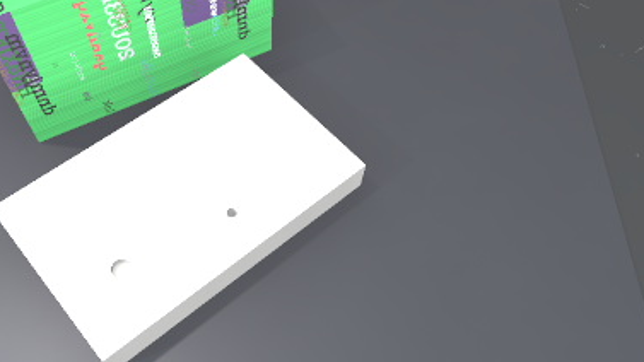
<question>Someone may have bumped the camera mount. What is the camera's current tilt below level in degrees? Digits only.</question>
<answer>57</answer>
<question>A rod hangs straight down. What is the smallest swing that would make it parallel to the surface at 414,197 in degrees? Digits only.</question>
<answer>90</answer>
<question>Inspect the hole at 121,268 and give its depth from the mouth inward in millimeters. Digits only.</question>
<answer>3</answer>
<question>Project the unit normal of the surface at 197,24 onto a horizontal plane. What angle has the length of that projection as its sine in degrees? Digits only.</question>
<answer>90</answer>
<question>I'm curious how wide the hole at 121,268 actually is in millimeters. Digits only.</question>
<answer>9</answer>
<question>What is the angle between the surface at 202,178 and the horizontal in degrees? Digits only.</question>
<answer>0</answer>
